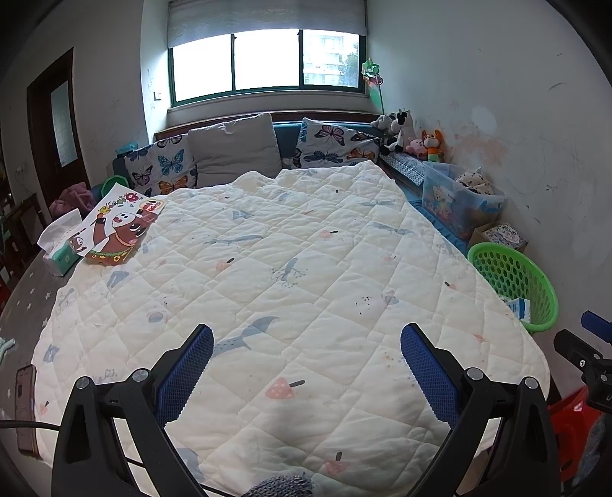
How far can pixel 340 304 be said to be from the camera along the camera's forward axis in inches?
11.11

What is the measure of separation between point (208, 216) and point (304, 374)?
380 mm

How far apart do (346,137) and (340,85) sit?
1.14 meters

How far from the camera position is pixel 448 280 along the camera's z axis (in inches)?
12.14

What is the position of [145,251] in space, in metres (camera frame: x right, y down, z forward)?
(-0.307, -0.017, 0.378)

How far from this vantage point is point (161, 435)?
4.0 cm

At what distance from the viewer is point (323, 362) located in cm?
22.2

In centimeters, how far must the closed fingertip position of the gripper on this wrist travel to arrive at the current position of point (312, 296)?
16.2

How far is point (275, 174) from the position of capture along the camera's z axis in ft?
5.05

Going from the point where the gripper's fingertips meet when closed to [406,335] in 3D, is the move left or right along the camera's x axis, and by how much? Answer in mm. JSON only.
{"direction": "right", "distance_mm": 50}

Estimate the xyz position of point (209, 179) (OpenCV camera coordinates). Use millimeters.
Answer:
(-646, -548, 1443)

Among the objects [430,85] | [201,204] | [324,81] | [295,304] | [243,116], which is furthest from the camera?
[324,81]

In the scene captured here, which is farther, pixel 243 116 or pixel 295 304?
pixel 243 116

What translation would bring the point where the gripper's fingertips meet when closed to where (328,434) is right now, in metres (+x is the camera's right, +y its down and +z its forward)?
(0.021, 0.117, 0.033)

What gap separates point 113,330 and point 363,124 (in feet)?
6.42

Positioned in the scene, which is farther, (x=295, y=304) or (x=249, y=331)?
(x=295, y=304)

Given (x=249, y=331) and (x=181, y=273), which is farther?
(x=181, y=273)

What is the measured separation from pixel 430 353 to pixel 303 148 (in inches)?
64.15

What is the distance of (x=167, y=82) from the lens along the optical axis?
156.7cm

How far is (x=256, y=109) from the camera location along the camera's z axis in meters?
1.90

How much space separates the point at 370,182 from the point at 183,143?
1406 mm

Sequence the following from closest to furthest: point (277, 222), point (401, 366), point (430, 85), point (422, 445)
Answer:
1. point (422, 445)
2. point (401, 366)
3. point (277, 222)
4. point (430, 85)

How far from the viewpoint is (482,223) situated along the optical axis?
86.1cm

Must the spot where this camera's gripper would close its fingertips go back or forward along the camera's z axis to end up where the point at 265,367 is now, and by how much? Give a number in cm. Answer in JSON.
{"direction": "forward", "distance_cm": 8.7}

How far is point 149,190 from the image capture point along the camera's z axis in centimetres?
130.9

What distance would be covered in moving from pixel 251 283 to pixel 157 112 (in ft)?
7.10

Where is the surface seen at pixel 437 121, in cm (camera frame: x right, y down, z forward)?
(87.9, -91.8, 118.1)
